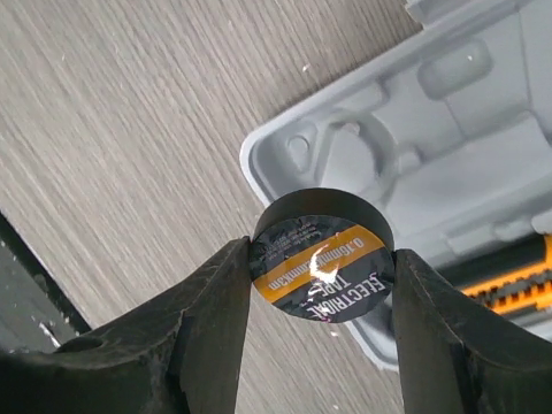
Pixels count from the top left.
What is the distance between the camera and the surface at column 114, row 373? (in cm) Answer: 5.7 centimeters
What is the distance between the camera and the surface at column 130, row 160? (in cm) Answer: 22.8 centimeters
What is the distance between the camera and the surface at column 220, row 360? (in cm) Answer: 10.7 centimeters
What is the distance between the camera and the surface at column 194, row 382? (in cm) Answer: 8.8 centimeters
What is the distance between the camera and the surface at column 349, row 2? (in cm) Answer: 17.3 centimeters
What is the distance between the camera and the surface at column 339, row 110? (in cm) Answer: 17.7 centimeters
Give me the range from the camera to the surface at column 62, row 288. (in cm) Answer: 27.6 centimeters
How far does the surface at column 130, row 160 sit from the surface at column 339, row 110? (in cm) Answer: 10.2 centimeters
